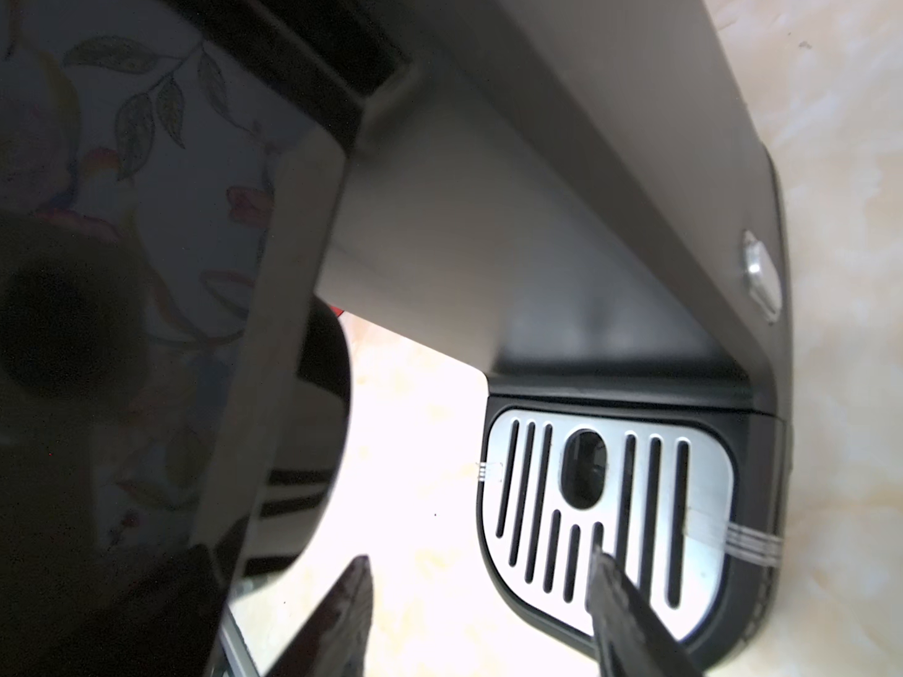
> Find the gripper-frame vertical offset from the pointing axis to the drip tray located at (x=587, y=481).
3.3 cm down.
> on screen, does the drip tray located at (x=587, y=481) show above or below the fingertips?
Above.
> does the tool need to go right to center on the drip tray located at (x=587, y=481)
Yes.
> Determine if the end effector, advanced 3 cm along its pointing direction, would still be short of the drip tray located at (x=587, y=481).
Yes.
